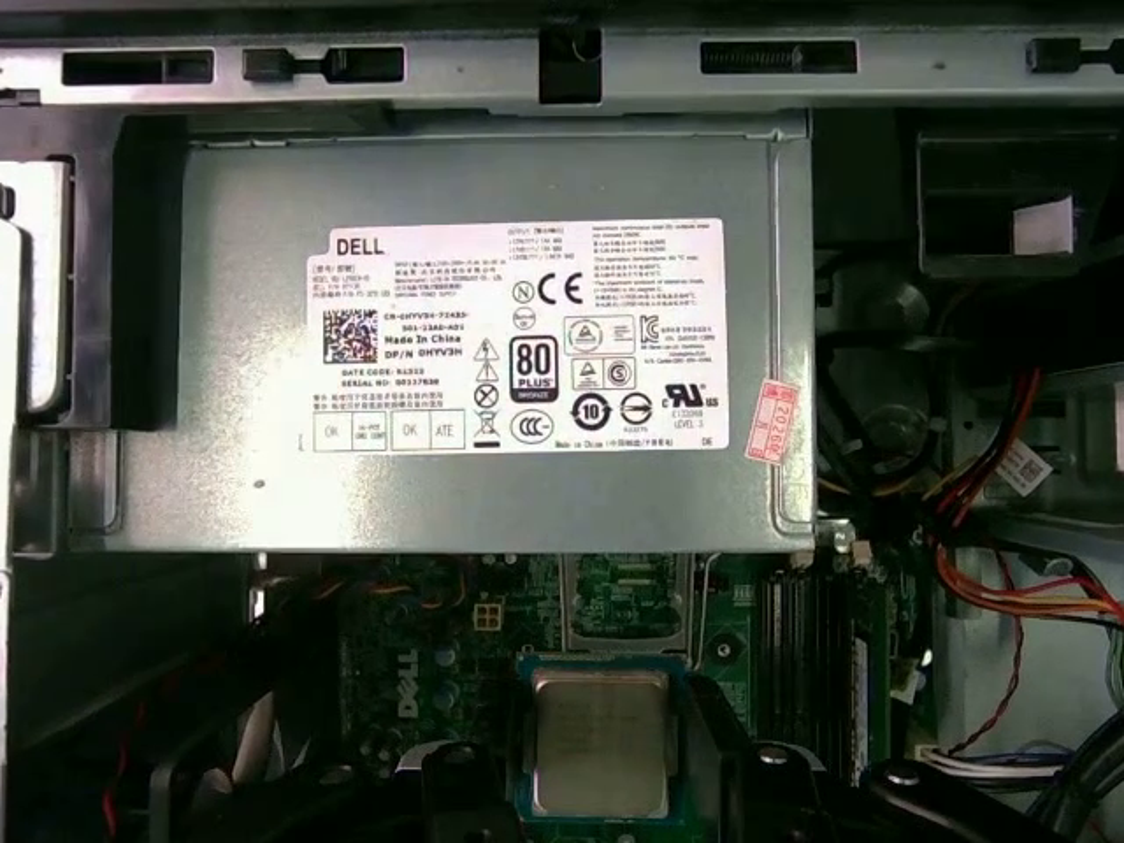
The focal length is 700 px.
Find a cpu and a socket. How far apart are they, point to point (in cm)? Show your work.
Cpu: pixel (601, 740), depth ≈ 15.1 cm
Socket: pixel (624, 599), depth ≈ 26.8 cm
Difference across the image ≈ 1.5 cm
Depth difference = 26.8 - 15.1 = 11.7 cm
Straight-line distance = √(difference across the image² + depth difference²) = √(1.5² + 11.7²) = 11.8 cm
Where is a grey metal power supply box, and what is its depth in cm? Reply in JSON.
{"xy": [476, 336], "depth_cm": 12.8}
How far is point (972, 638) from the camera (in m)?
0.275
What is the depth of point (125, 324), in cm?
12.1
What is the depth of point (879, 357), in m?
0.278
